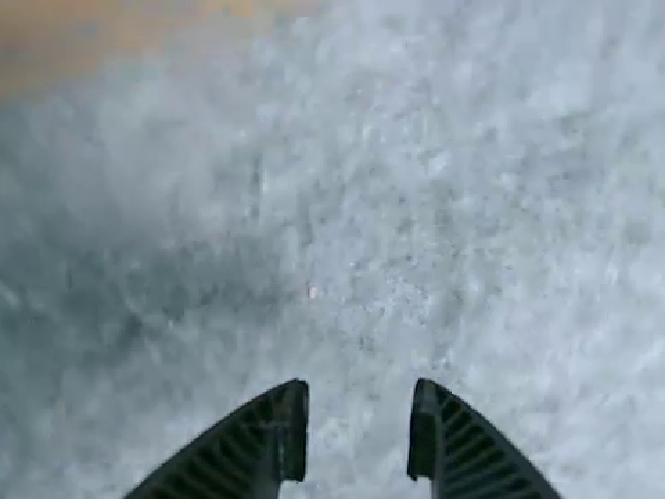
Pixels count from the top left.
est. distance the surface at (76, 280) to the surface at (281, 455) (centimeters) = 10.5
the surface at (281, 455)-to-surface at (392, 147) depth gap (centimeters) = 7.0
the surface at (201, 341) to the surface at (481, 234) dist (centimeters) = 8.8
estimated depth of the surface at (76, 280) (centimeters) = 18.9
